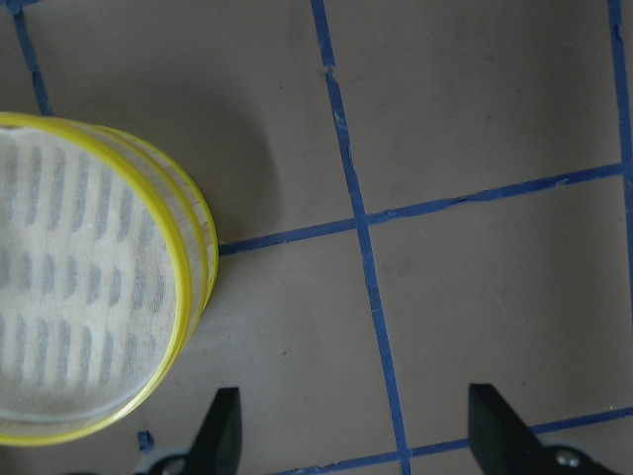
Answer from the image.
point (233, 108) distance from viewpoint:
15 inches
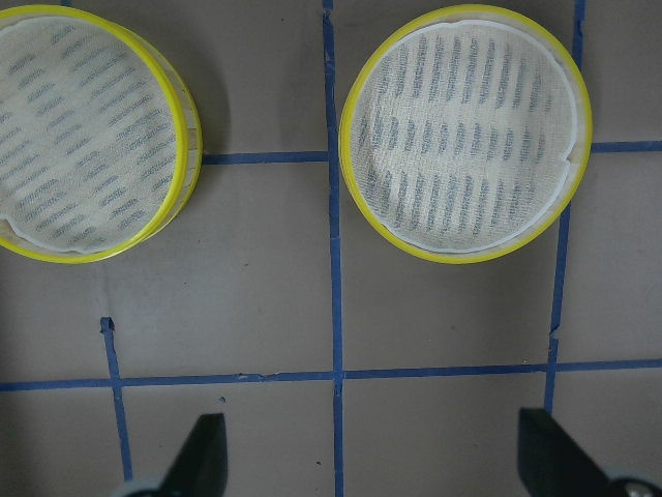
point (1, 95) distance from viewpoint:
16 inches
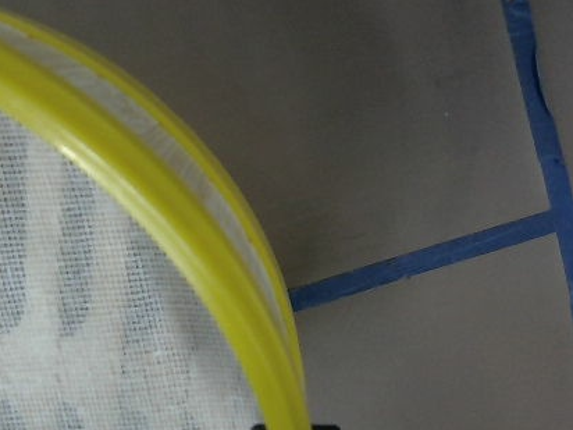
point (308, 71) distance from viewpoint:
10 inches
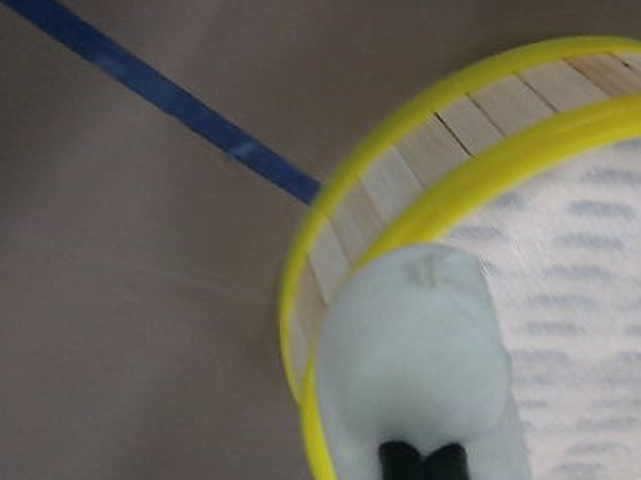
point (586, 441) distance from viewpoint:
13 inches
